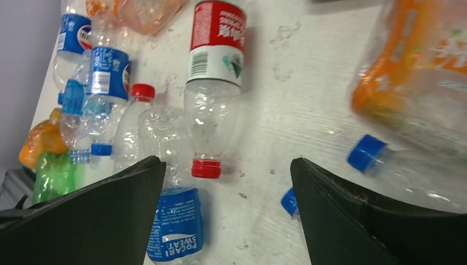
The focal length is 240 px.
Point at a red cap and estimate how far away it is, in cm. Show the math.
Position in the image: (206, 167)
Edge pixels: (191, 168), (220, 169)
Span in pixels = sqrt((220 - 191)^2 + (169 - 168)^2) = 29 px
Real span ≈ 3.1 cm
Depth = focal length * real span / span in pixels = 240 * 3.1 / 29 = 25.7 cm
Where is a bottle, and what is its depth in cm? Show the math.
Position in the image: (213, 88)
Edge pixels: (186, 85), (240, 91)
Span in pixels = sqrt((240 - 186)^2 + (91 - 85)^2) = 54 px
Real span ≈ 6.0 cm
Depth = focal length * real span / span in pixels = 240 * 6.0 / 54 = 26.7 cm
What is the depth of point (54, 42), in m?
0.609
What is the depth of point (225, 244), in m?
0.275
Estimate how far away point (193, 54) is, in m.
0.258
